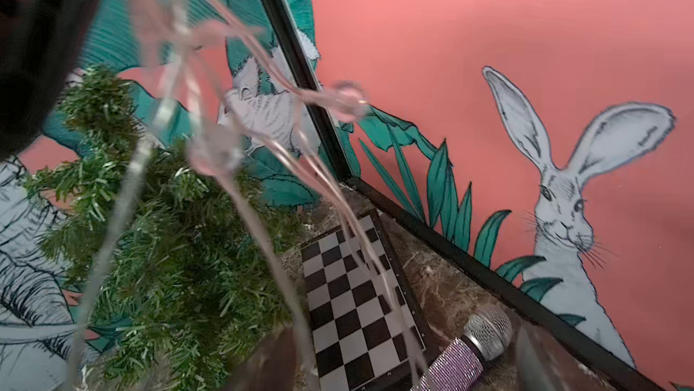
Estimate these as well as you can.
Query: The distance from the gripper fingertips to the glittery purple microphone near 456,368 is what in centimetres?
Result: 34.6
Query: What's the left-right separation from the fingertips to the smaller tree near 191,295 in centimetres? Positive means right.
Result: -19.5
Query: Looking down the gripper's axis, how far ahead of the tips is the smaller tree near 191,295 in centimetres?
Result: 17.7
